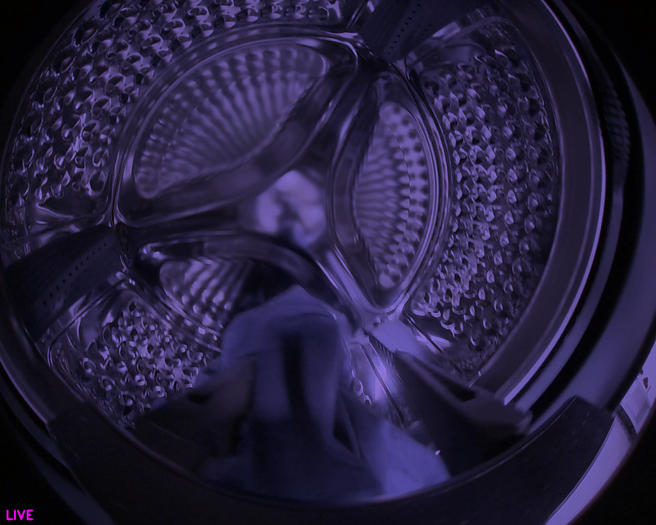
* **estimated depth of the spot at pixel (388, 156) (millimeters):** 225
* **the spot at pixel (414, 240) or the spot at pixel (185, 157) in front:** spot at pixel (185, 157)
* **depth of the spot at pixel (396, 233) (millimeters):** 281
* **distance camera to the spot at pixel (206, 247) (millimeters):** 194
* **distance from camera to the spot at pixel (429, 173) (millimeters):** 255
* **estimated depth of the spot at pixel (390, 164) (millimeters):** 231
